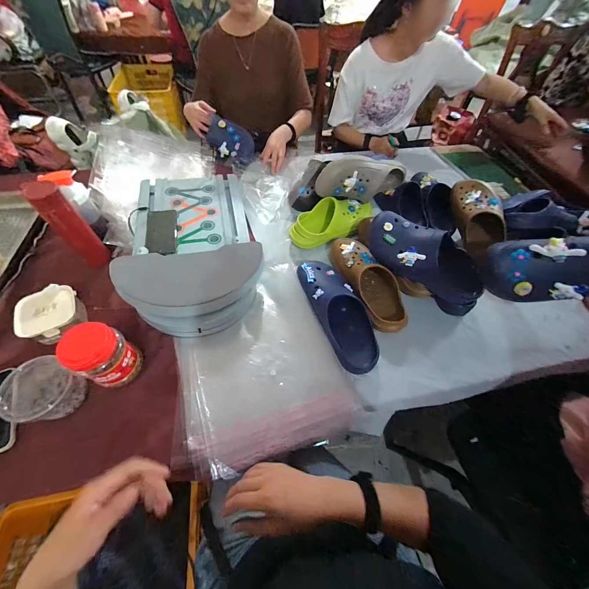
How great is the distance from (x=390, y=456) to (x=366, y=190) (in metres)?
0.959

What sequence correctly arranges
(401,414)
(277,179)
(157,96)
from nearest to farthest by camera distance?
(277,179) < (401,414) < (157,96)

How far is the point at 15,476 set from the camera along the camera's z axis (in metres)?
0.455

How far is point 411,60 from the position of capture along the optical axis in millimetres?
889

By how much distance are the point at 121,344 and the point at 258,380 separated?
0.275m

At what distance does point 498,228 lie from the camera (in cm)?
62.0

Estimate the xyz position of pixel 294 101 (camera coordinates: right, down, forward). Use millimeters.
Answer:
(-1, -755, 1016)

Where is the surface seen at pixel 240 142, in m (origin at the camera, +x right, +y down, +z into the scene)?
(-0.185, -0.521, 0.890)

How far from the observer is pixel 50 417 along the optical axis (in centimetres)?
47.5

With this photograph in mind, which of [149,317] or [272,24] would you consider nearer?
[149,317]

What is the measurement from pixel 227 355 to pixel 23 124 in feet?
6.321

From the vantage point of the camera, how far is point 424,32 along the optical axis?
80.7cm

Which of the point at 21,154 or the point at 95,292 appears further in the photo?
the point at 21,154

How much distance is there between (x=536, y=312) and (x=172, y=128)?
1642 mm

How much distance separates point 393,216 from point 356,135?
651 millimetres

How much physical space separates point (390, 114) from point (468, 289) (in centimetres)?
80.4

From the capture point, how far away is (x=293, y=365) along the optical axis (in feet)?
1.870

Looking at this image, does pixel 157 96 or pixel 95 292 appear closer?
pixel 95 292

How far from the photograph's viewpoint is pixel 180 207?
730 millimetres

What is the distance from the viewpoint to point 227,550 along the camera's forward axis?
428 mm

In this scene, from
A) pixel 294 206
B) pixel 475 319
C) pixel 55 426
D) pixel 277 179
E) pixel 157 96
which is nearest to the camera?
pixel 55 426

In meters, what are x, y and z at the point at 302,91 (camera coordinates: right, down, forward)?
(0.031, -0.781, 0.995)

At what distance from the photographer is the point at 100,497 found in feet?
0.904
